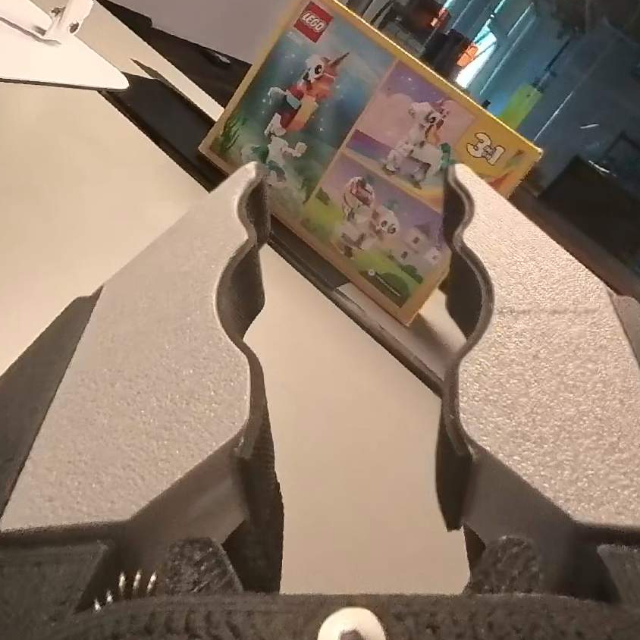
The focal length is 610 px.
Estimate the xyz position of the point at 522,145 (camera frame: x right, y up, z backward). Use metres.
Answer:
(0.124, 0.109, -0.351)

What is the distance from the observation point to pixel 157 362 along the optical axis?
8.6 centimetres

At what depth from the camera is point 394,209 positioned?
0.388 meters

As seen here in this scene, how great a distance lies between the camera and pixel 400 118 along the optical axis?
37.2 centimetres

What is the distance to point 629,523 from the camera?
0.214 feet

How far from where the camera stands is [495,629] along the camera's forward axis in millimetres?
55

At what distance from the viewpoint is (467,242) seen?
0.338 feet

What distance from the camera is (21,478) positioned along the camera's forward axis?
0.074 meters

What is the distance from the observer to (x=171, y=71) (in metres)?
0.561

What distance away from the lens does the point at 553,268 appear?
0.097 metres
